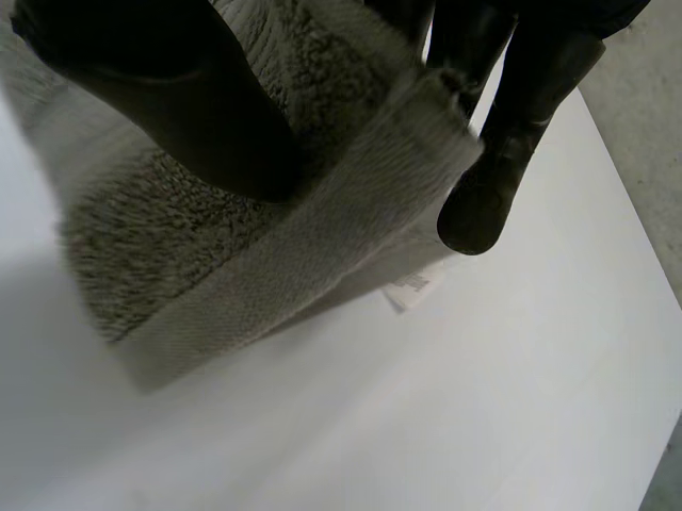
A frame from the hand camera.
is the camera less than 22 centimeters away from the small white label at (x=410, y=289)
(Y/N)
N.
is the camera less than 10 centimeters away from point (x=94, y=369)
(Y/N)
N.
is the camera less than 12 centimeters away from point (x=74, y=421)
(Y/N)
N.
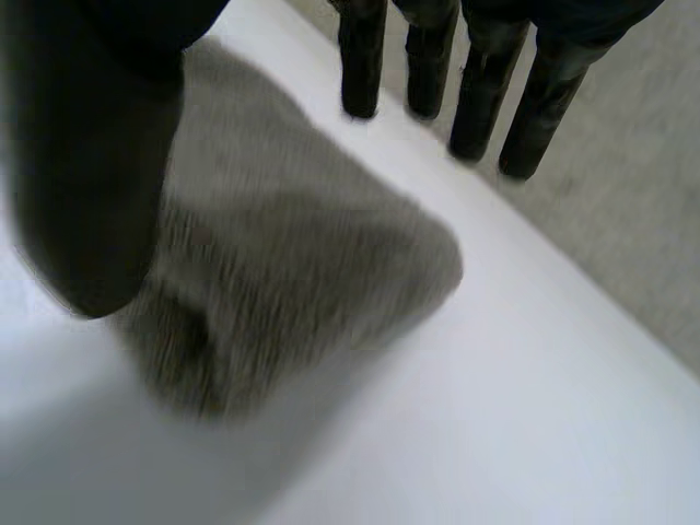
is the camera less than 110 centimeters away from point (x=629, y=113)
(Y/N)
Y.
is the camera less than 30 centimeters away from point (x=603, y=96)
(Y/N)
N.
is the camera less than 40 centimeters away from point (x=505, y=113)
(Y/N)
N.
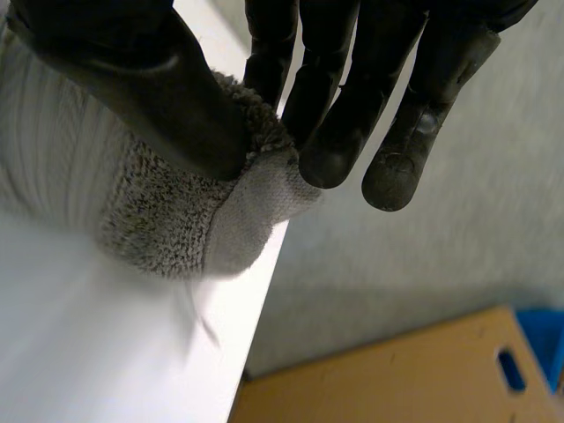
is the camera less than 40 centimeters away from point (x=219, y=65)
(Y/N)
N.
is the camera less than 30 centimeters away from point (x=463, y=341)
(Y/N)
N.
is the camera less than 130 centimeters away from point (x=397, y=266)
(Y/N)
Y.
